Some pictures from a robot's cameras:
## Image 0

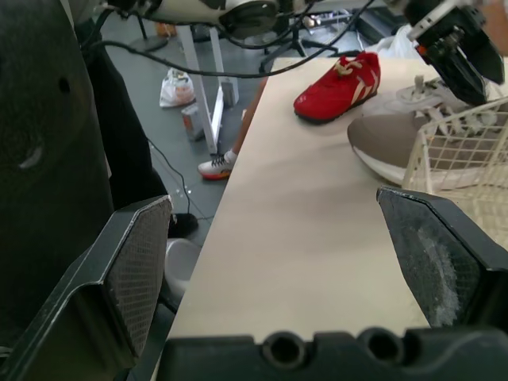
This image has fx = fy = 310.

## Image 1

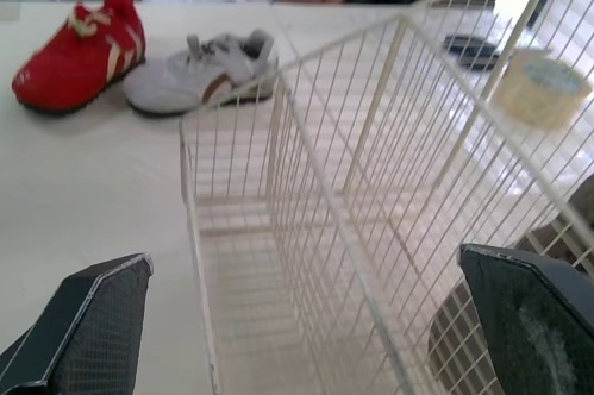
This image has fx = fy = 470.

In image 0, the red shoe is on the right.
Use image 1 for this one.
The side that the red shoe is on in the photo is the left.
